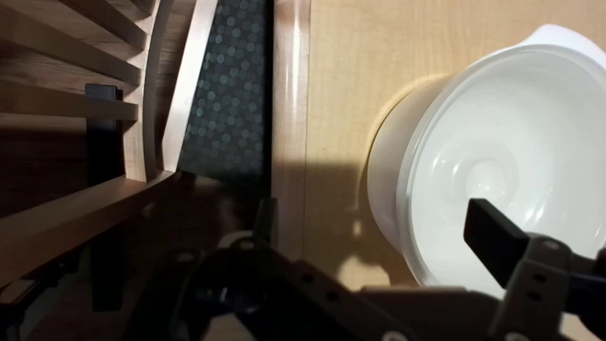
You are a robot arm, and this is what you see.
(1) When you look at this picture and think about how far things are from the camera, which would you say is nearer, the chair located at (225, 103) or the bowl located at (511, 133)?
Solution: The bowl.
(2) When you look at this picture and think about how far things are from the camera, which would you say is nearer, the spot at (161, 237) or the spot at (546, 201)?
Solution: The spot at (546, 201).
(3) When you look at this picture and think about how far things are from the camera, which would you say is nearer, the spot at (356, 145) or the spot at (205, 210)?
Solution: The spot at (356, 145).
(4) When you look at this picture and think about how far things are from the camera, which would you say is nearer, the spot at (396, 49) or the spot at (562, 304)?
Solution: The spot at (562, 304).
